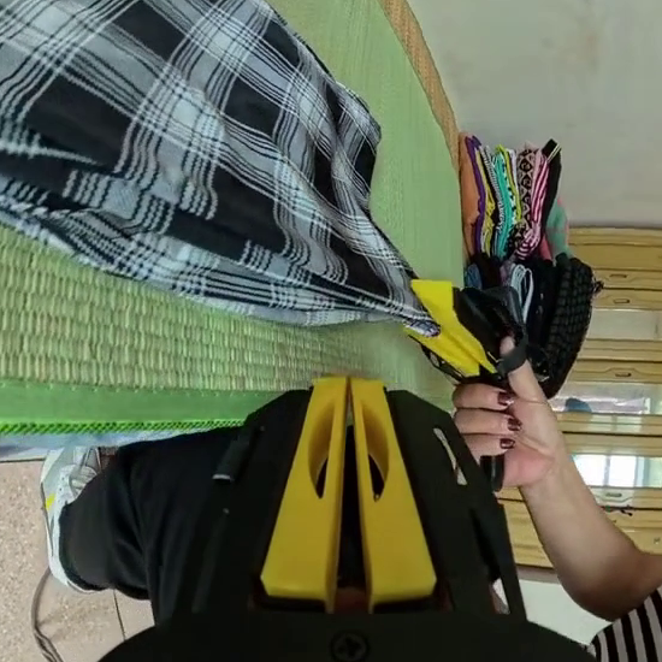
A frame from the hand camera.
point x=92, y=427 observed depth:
0.113 meters.
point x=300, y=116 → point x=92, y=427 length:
0.229 meters.
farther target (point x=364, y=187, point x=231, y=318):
Point x=364, y=187.
